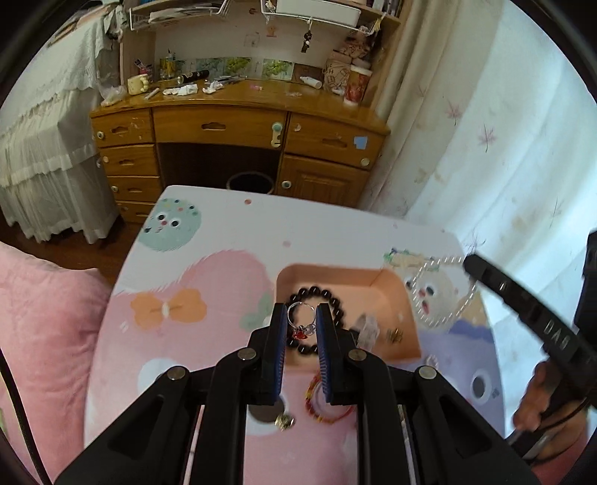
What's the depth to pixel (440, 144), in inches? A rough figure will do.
17 inches or so.
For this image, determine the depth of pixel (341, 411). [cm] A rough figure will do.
About 22 centimetres.
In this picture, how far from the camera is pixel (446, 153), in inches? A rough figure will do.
16 inches from the camera.
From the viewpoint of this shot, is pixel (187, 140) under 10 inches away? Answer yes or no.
no
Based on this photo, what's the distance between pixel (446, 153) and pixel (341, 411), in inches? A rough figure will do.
Looks like 21 inches.
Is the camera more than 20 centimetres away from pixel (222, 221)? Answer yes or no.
yes
